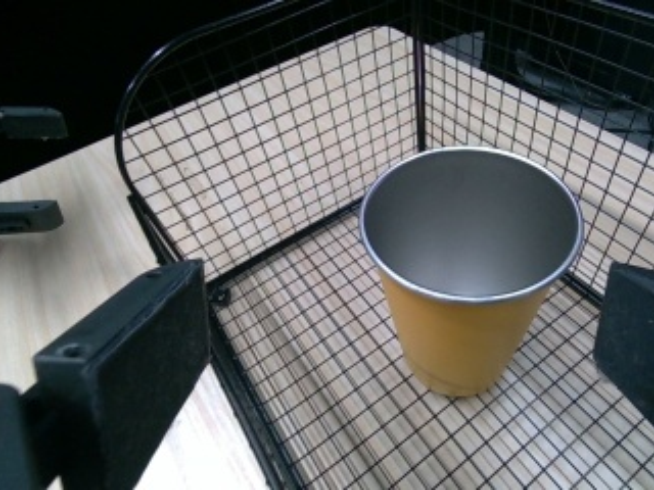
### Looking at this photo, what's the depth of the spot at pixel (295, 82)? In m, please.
about 0.502m

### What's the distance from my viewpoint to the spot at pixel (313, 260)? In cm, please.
about 32.6cm

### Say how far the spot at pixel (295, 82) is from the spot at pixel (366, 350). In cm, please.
about 34.4cm

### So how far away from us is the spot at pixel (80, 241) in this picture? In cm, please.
about 38.9cm

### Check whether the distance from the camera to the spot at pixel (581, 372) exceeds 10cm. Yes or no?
yes

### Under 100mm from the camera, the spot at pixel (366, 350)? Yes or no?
no

